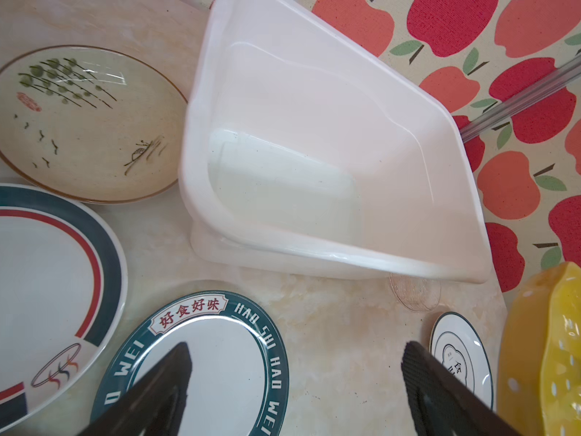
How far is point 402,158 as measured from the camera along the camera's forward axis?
382 mm

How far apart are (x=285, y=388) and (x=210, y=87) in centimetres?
29.4

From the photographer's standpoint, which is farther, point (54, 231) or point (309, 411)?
point (309, 411)

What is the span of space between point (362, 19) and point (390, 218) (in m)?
0.385

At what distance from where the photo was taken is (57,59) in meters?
0.268

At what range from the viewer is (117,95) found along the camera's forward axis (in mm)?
299

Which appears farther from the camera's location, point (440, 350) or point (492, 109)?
point (492, 109)

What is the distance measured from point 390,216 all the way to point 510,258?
0.526 meters

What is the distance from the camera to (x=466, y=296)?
521mm

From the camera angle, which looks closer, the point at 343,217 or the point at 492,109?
the point at 343,217

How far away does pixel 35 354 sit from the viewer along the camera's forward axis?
0.685ft

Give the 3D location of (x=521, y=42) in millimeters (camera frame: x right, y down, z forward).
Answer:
(528, -374, 528)

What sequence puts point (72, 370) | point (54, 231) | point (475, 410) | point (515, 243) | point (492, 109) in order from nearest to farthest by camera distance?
1. point (475, 410)
2. point (72, 370)
3. point (54, 231)
4. point (515, 243)
5. point (492, 109)

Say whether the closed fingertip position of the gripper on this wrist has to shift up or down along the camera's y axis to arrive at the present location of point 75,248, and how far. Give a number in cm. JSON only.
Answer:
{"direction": "up", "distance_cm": 2.2}

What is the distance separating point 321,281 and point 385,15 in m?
0.498

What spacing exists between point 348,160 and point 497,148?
0.586m

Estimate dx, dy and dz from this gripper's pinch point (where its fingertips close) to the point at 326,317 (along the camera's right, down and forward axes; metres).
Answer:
(0.048, 0.084, 0.253)

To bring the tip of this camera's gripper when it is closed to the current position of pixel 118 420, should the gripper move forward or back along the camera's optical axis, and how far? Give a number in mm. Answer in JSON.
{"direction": "back", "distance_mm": 34}

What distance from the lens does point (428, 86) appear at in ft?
2.059

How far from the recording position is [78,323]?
0.737 ft

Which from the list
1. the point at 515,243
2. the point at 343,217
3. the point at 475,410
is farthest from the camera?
the point at 515,243

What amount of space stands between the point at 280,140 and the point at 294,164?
4.3 centimetres

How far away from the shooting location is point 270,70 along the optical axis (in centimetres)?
30.0

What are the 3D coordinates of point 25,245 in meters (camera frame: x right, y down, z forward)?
(-0.234, 0.022, 0.225)

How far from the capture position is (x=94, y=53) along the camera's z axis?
0.927 feet

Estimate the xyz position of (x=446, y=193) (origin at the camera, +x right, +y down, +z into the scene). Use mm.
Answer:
(207, -31, 312)

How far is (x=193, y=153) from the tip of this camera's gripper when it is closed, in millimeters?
112
